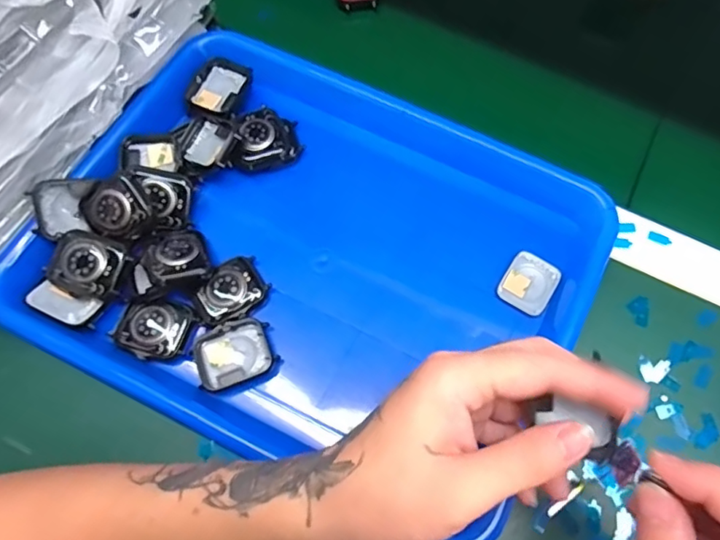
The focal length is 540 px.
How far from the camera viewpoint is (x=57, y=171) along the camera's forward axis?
36.5 centimetres

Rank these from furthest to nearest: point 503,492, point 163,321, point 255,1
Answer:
point 255,1
point 163,321
point 503,492

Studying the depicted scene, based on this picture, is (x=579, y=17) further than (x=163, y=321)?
Yes

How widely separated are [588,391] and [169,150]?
0.31 m

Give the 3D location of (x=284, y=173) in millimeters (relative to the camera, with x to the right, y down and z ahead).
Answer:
(-51, -68, 394)

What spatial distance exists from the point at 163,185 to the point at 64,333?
10.9 cm

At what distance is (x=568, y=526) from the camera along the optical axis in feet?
0.98

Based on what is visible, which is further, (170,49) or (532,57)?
(532,57)

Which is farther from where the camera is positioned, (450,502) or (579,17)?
(579,17)

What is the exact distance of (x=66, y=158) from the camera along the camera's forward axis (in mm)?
367

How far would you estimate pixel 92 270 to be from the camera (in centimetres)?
34.9

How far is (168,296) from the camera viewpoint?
35.1cm

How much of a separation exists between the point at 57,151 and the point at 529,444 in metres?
0.33

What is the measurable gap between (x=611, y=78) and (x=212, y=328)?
1.02m

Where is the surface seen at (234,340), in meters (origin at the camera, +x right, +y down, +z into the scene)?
(-0.076, 0.044, 0.347)

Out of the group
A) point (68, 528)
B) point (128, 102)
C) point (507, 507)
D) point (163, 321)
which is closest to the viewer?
point (68, 528)

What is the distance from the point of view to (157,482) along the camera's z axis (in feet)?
0.83

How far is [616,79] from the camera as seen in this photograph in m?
1.06

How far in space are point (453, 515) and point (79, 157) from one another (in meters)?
0.32

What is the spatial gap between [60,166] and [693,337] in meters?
0.42

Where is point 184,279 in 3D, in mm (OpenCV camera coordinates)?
(-105, 6, 346)

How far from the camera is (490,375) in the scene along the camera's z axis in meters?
0.21

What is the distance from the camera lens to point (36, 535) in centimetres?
25.6
